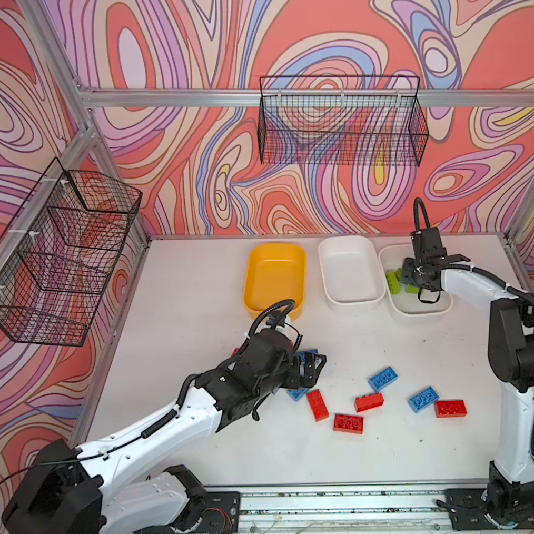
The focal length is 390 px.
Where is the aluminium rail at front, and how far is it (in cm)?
(320, 527), 73.6 cm
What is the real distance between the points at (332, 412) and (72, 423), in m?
0.604
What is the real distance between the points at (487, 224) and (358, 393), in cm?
74.7
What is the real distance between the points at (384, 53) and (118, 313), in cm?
97.8
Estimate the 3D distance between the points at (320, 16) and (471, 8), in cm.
32.2
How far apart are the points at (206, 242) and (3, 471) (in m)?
0.758
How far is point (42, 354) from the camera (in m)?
0.813
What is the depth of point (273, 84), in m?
0.933
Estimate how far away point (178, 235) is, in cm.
129.1
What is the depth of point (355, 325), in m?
1.046
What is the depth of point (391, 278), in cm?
109.4
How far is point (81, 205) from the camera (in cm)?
90.4
